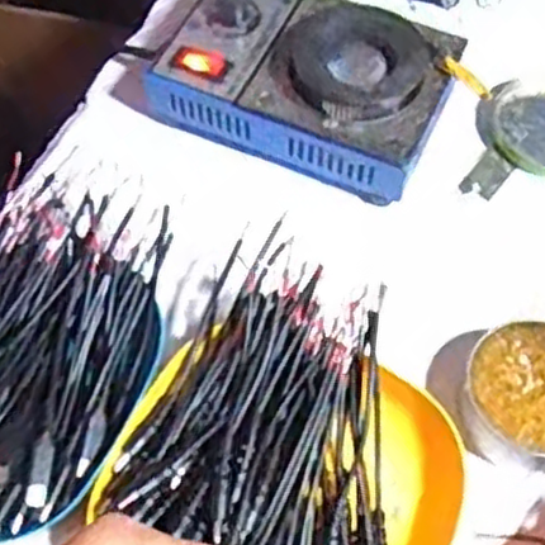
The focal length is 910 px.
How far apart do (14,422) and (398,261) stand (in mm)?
204

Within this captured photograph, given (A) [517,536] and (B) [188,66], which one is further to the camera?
(B) [188,66]

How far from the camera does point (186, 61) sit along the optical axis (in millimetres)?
473

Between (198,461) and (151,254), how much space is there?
0.103 m

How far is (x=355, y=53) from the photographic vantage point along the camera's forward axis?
18.31 inches

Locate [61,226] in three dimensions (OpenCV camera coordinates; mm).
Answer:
(-102, -22, 434)

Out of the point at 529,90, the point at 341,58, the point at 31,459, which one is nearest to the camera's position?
the point at 31,459

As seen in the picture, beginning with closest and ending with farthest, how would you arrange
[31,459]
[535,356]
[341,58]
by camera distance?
[31,459], [535,356], [341,58]

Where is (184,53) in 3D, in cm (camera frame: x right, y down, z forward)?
(-4.7, -11.7, 47.9)

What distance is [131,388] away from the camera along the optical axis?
1.337ft

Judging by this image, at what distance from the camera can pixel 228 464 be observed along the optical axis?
37.4cm

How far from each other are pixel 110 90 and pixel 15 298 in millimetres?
162

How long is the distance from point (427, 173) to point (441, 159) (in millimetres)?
12

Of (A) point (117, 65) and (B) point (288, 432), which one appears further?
(A) point (117, 65)

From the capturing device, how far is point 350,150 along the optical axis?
45.9cm

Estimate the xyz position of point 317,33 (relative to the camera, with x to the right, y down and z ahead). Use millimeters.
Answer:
(24, -125, 469)

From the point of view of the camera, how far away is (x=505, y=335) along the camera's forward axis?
0.423m

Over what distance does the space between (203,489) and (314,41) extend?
0.771ft

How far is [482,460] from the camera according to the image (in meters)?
0.415

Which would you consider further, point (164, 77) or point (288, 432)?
point (164, 77)

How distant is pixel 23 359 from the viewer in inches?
16.08

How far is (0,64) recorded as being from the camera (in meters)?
1.017

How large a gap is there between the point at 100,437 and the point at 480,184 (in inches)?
9.36
